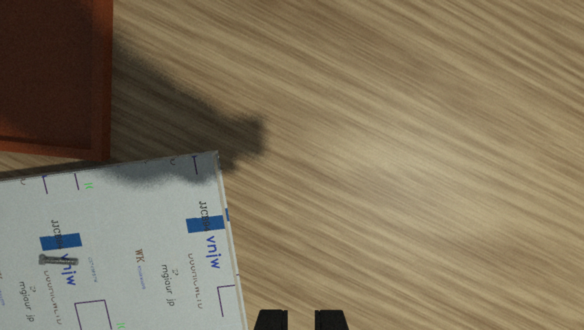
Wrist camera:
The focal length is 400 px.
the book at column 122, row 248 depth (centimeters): 29.9
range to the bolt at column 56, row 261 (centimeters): 29.8
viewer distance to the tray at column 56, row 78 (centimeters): 29.4
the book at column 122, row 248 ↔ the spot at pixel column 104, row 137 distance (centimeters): 8.4
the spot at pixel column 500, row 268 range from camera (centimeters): 31.3
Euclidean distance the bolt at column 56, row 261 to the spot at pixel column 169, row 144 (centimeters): 12.1
